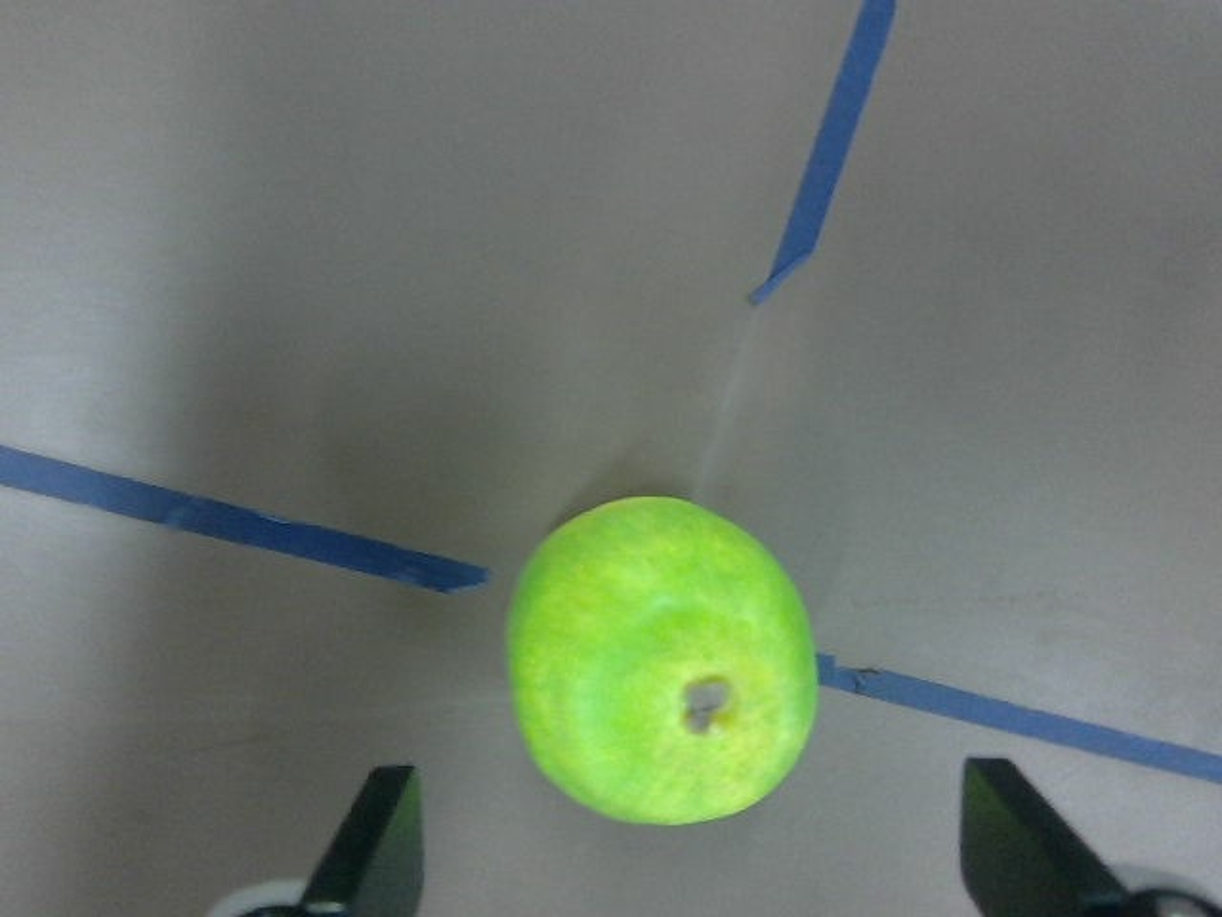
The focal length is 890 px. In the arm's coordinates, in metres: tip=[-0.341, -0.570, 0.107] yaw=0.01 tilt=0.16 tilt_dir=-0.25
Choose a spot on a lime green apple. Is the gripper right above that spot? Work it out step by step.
Lime green apple: pixel (663, 679)
Going straight down, the gripper lands at: (644, 688)
Gap right in the picture ≈ 0.004 m
Gap up in the picture ≈ 0.002 m
Picture right, in the arm's axes = (cos(yaw), sin(yaw)) = (cos(0.01), sin(0.01)) = (1.000, 0.010)
Picture up, in the arm's axes = (-sin(yaw), cos(yaw)) = (-0.010, 1.000)
Move = gap right × picture right + gap up × picture up = 0.004 × (1.000, 0.010) + 0.002 × (-0.010, 1.000) = (0.004, 0.002) m
Target = tip + move = (-0.341, -0.570) + (0.004, 0.002) = (-0.337, -0.568) m
Length of the move = √(0.004² + 0.002²) = 0.004 m
Lined up (within 0.02 m)? 0.004 < 0.02, so yes
